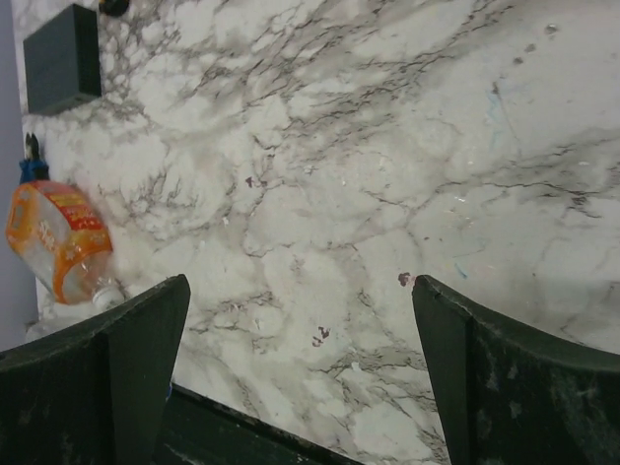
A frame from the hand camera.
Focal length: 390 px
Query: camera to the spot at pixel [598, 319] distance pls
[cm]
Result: Around 18.7 cm.
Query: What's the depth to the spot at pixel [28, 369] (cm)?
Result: Around 6.9 cm.
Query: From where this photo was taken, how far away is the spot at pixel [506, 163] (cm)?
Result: Around 20.6 cm.
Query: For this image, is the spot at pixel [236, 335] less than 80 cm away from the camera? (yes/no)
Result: Yes.
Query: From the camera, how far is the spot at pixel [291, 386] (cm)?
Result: Around 31.4 cm.
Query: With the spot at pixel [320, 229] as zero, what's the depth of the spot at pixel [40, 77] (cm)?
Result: Around 21.8 cm.
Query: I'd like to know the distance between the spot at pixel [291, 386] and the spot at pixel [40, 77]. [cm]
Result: Around 50.4 cm.
